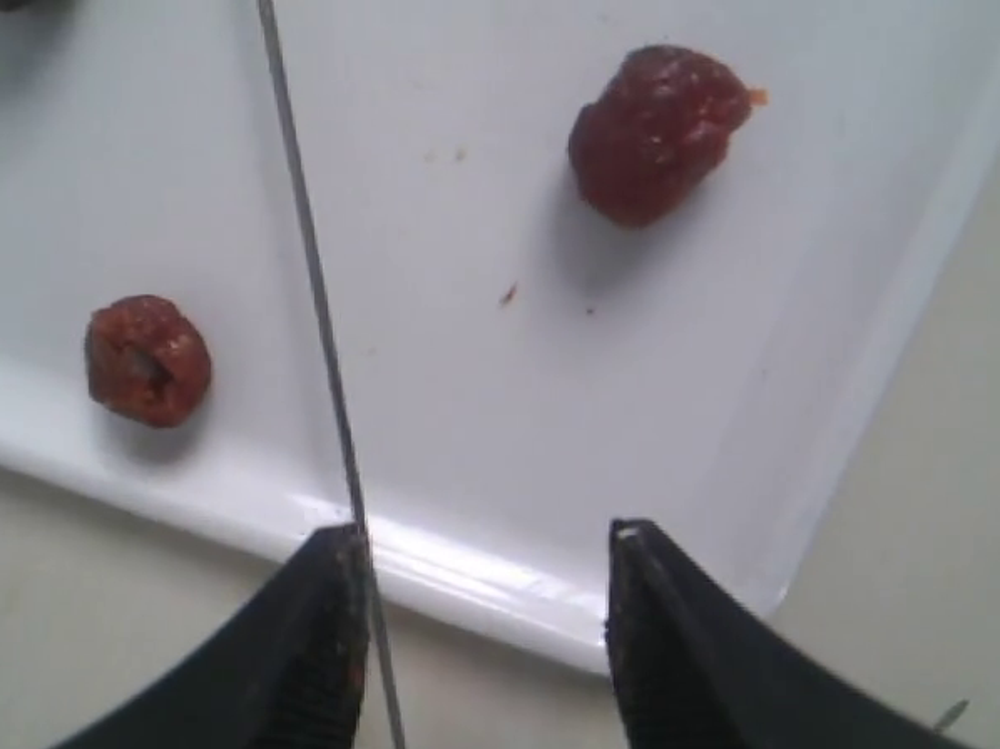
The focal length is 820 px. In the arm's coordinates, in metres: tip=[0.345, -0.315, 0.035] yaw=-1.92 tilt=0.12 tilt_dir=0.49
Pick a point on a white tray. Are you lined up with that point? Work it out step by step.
White tray: pixel (116, 168)
Spot straight below the gripper: (505, 458)
Gap right in the image: about -0.077 m
Gap up in the image: about 0.056 m
Image right, in the arm's axes = (cos(yaw), sin(yaw)) = (cos(-1.92), sin(-1.92)) = (-0.342, -0.940)
Image up, in the arm's axes = (-sin(yaw), cos(yaw)) = (0.940, -0.342)
Move = gap right * image right + gap up * image up = -0.077 * (-0.342, -0.940) + 0.056 * (0.940, -0.342) = (0.079, 0.053) m
New position = tip + move = (0.345, -0.315) + (0.079, 0.053) = (0.424, -0.262) m
Length of the move = sqrt(0.079^2 + 0.053^2) = 0.095 m
Lined up (within 0.02 m)? 0.095 >= 0.02, so no
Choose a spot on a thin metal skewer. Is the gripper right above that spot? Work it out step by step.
Thin metal skewer: pixel (271, 37)
Spot straight below the gripper: (505, 458)
Gap right in the image: about -0.044 m
Gap up in the image: about 0.080 m
Image right, in the arm's axes = (cos(yaw), sin(yaw)) = (cos(-1.92), sin(-1.92)) = (-0.342, -0.940)
Image up, in the arm's axes = (-sin(yaw), cos(yaw)) = (0.940, -0.342)
Move = gap right * image right + gap up * image up = -0.044 * (-0.342, -0.940) + 0.080 * (0.940, -0.342) = (0.090, 0.014) m
New position = tip + move = (0.345, -0.315) + (0.090, 0.014) = (0.435, -0.301) m
Length of the move = sqrt(0.090^2 + 0.014^2) = 0.091 m
Lined up (within 0.02 m)? 0.091 >= 0.02, so no
